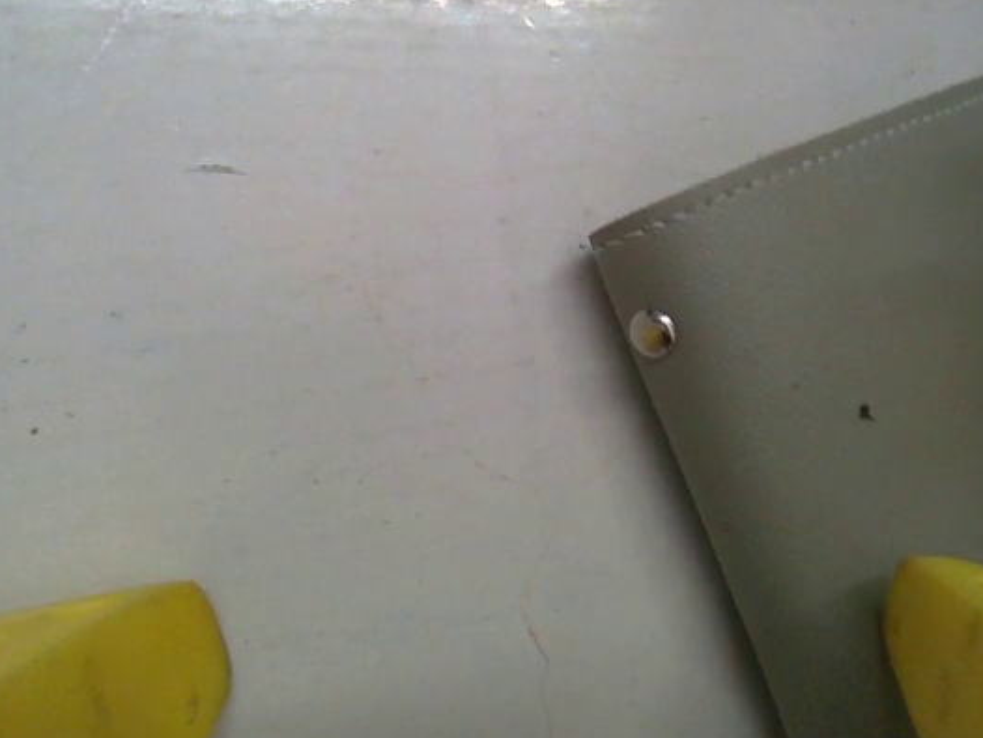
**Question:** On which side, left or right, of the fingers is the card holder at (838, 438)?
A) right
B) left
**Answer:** A

